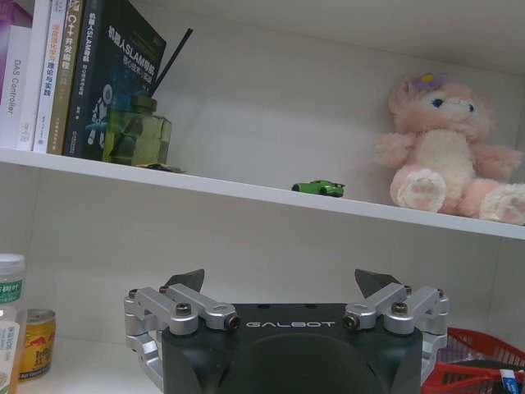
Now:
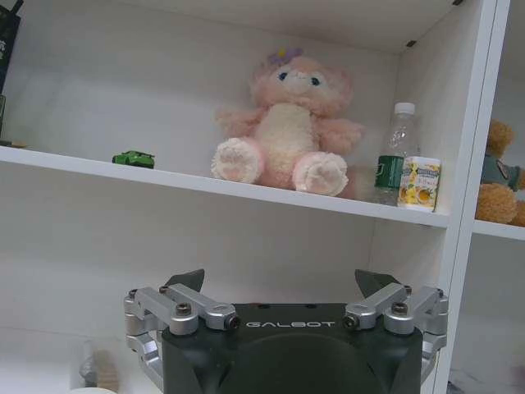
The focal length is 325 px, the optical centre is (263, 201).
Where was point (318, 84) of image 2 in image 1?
[473, 111]
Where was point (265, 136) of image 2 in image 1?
[429, 163]
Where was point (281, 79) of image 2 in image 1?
[437, 105]
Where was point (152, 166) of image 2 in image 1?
[341, 195]
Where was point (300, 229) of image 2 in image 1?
[430, 248]
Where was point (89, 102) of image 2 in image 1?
[229, 124]
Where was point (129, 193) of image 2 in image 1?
[267, 214]
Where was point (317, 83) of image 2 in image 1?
[473, 109]
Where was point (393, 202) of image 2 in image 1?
out of view
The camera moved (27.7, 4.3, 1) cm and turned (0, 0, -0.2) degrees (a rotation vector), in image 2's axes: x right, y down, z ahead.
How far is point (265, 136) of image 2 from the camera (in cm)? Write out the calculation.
Match in image 1: (429, 163)
Lens distortion: small
Corrected for the turn = (429, 163) rotated by (0, 0, 0.2) degrees = (429, 164)
Disparity in x = 429 - 265 = 164 px
Pixels from centre = 429 - 263 = 166 px
Depth = (focal length * move right - pixels from centre * move ahead) / disparity = (325 * 27.7 - 166 * 1) / 164 = (9002.5 - 166) / 164 = 8836.5 / 164 = 53.9 cm
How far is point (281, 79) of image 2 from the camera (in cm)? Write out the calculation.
Match in image 1: (437, 105)
Lens distortion: small
Corrected for the turn = (437, 105) rotated by (0, 0, 0.2) degrees = (437, 106)
Disparity in x = 437 - 281 = 156 px
Pixels from centre = 437 - 263 = 174 px
Depth = (focal length * move right - pixels from centre * move ahead) / disparity = (325 * 27.7 - 174 * 1) / 156 = (9002.5 - 174) / 156 = 8828.5 / 156 = 56.6 cm
